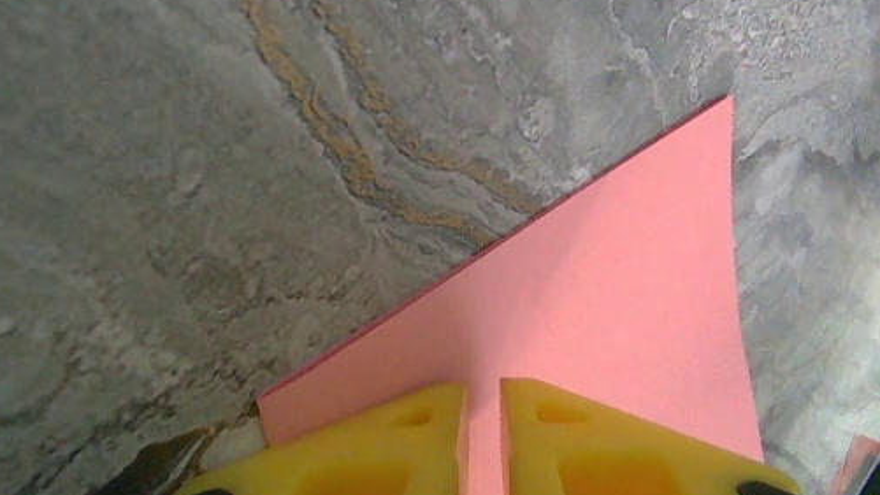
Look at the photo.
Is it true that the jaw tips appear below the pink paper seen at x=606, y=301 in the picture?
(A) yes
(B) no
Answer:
(A) yes
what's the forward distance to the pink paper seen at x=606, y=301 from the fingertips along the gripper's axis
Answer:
1.0 in
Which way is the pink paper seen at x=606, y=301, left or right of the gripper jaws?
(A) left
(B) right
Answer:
(B) right
